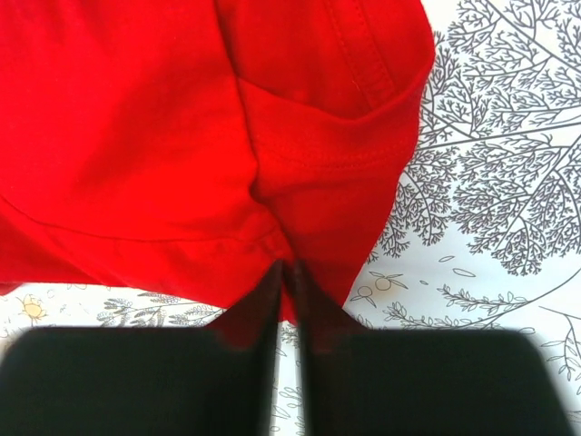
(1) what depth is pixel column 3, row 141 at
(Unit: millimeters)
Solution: 159mm.
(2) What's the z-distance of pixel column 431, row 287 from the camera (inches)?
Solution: 6.0in.
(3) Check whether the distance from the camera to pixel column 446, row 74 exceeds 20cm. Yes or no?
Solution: No.
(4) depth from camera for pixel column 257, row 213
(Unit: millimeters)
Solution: 145mm.
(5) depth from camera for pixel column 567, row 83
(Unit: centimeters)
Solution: 11.2cm.
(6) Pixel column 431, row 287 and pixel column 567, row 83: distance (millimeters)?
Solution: 87mm.
